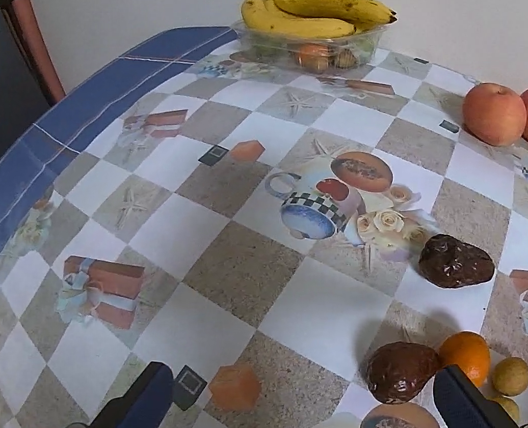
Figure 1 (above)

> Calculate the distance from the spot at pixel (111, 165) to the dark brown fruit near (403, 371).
32.7 cm
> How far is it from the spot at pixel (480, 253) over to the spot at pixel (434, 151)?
11.8 cm
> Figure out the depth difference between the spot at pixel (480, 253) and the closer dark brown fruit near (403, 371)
4.1 cm
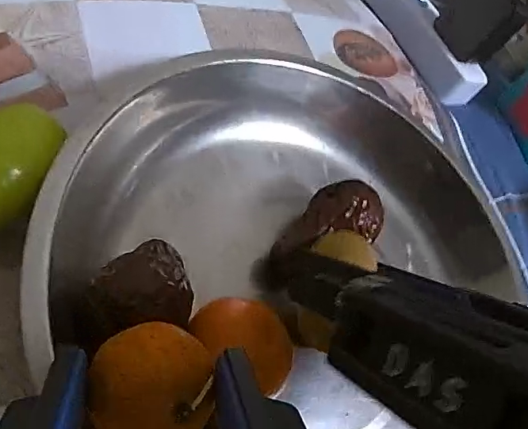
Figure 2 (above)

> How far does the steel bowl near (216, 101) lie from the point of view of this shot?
20.8 cm
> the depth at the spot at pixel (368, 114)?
24.6 cm
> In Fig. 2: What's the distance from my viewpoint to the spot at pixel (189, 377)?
11.2 cm
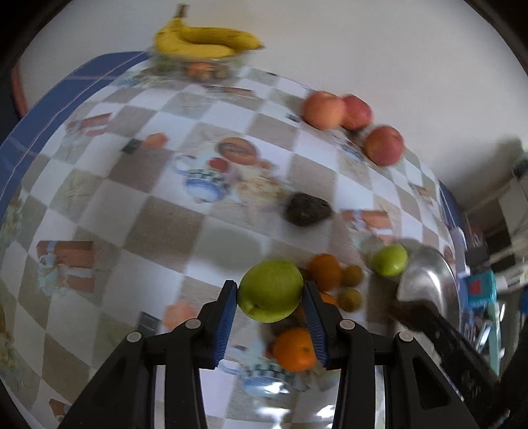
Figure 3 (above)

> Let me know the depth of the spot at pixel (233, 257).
18.3 cm
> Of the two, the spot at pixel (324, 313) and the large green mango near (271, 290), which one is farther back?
the large green mango near (271, 290)
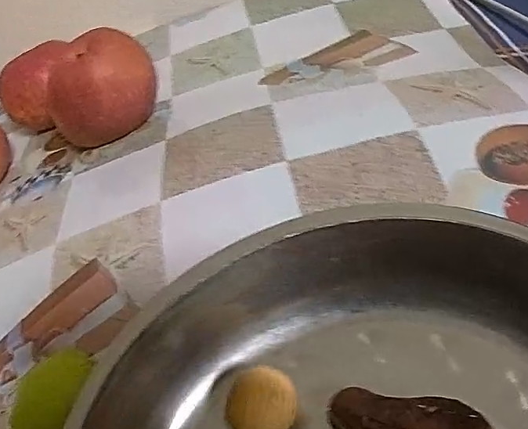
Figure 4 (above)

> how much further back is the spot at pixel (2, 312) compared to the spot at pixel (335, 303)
5.7 cm
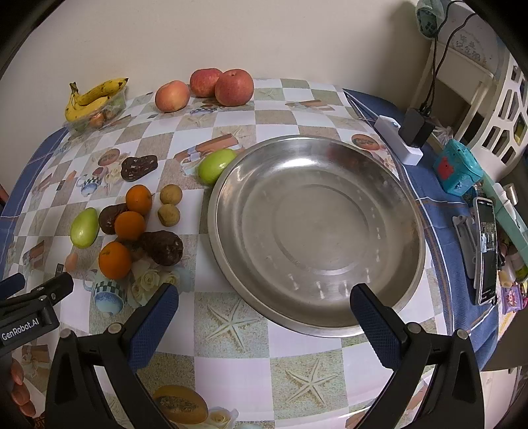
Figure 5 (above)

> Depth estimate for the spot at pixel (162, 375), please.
13.0 cm
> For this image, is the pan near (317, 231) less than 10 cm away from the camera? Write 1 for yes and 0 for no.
0
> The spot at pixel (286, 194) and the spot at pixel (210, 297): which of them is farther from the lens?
the spot at pixel (286, 194)
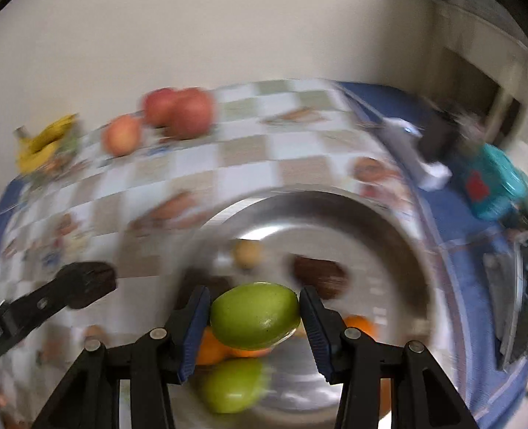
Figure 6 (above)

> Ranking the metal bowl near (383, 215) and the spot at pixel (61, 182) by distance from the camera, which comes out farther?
the spot at pixel (61, 182)
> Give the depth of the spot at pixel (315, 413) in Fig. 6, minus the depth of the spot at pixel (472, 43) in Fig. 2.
-19.2 cm
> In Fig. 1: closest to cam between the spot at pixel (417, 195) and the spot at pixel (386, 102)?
the spot at pixel (417, 195)
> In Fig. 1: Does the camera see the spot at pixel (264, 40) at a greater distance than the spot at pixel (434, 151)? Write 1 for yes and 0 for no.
1
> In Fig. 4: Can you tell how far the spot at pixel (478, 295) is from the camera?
16.4 cm
